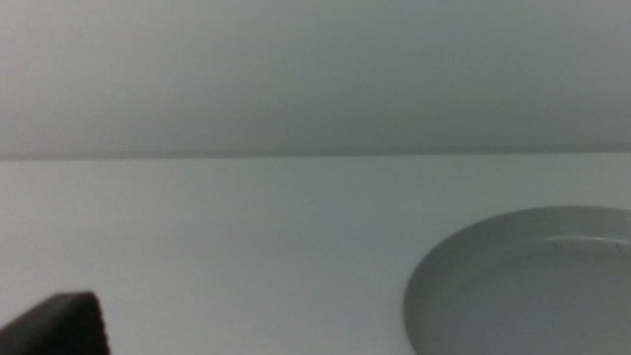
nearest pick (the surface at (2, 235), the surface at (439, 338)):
surface at (439, 338)
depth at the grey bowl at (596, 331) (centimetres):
42.8
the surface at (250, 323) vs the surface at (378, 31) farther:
surface at (378, 31)
